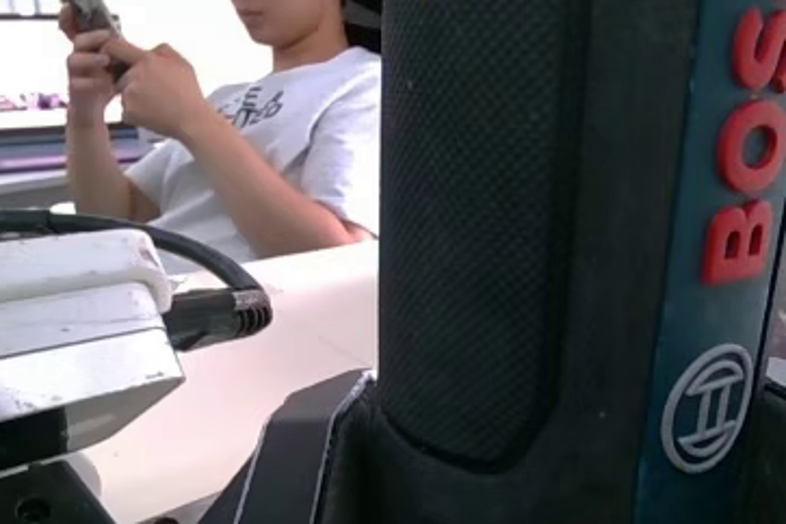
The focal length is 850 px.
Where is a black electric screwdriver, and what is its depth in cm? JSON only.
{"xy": [609, 14], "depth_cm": 5.7}
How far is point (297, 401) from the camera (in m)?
0.085
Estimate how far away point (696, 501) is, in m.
0.072
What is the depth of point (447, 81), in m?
0.063
